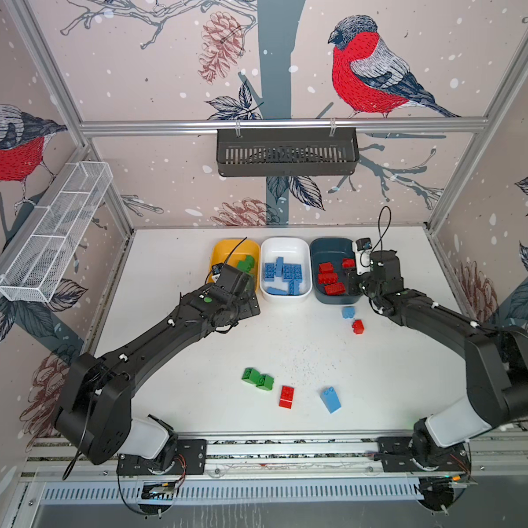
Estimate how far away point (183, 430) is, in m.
0.808
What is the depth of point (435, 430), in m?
0.636
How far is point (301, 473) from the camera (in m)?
0.731
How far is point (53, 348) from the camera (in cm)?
85.5
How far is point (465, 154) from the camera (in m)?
1.024
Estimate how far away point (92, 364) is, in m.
0.441
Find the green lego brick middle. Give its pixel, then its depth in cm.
(250, 375), 85.0 cm
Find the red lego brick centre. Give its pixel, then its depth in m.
(335, 289), 1.028 m
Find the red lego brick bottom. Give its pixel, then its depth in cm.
(286, 400), 82.3 cm
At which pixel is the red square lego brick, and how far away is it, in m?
(324, 268), 1.076 m
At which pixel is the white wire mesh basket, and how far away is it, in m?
(30, 276), 0.708 m
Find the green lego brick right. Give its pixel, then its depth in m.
(265, 381), 0.837 m
